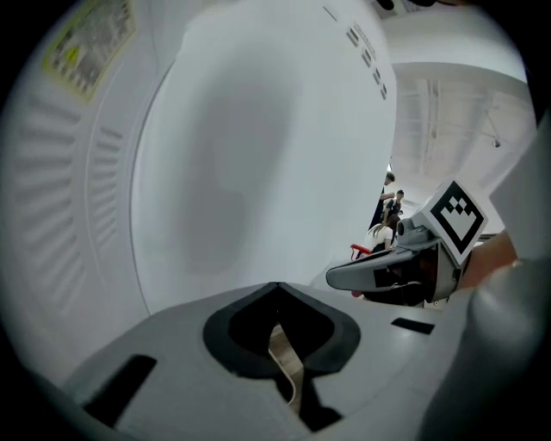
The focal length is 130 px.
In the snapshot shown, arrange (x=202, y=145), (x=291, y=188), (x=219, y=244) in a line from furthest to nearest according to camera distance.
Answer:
(x=291, y=188)
(x=219, y=244)
(x=202, y=145)

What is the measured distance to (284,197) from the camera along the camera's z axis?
32.1 cm

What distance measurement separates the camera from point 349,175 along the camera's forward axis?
0.464 metres

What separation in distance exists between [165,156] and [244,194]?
0.157m

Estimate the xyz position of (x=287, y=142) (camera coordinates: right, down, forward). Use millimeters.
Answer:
(26, -175, 271)

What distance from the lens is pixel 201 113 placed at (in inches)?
6.38

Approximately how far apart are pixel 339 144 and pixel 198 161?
1.366 ft

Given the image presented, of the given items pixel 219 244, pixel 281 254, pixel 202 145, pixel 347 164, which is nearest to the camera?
pixel 202 145

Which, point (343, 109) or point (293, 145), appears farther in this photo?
point (343, 109)

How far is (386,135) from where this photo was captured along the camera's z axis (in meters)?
0.617

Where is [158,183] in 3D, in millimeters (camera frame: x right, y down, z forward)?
(-189, -58, 165)

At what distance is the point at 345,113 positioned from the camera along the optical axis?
0.344m

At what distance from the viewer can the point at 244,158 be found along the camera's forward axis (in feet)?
0.765

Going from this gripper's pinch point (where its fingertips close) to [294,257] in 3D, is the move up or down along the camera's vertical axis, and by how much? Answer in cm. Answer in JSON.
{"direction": "down", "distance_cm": 7.6}

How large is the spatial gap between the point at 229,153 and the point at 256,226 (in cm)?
16.7

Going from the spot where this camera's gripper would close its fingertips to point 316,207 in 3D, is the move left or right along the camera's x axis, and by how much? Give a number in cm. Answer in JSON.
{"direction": "right", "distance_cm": 12.1}

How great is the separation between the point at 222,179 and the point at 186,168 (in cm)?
6.6

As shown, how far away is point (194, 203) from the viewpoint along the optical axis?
0.210 m

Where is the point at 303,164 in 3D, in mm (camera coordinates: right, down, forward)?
(72, -141, 318)

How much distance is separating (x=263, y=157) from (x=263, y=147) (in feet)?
0.064

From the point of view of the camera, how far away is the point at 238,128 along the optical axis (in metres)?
0.206

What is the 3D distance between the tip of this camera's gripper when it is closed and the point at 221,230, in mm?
193

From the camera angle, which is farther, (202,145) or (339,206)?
(339,206)

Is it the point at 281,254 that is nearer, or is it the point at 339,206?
the point at 281,254

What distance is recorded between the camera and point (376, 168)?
0.624 m

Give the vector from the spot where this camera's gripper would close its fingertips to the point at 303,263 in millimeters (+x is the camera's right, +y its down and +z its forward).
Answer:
(96, 111, 358)

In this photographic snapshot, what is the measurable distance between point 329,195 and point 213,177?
0.360 m
